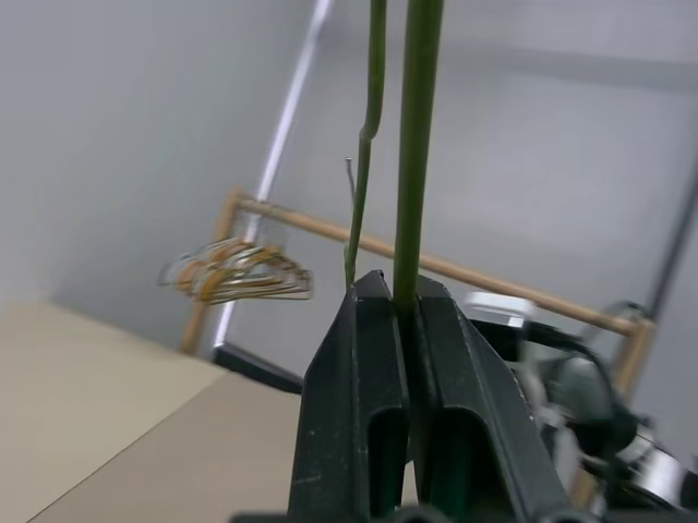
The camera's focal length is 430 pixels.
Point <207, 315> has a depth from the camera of 0.835 m.
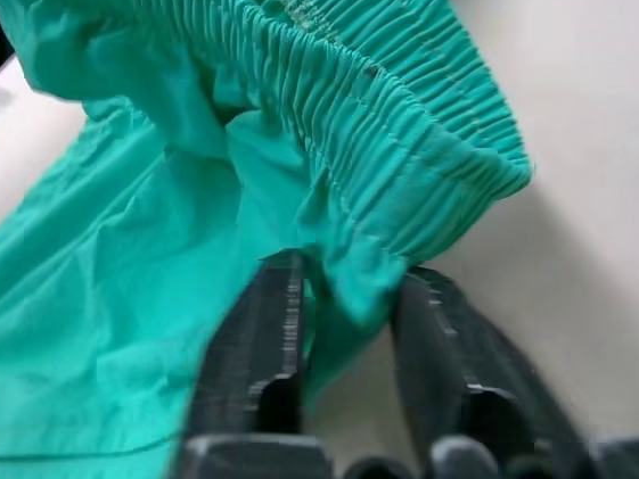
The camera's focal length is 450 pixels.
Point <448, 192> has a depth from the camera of 0.080 m.
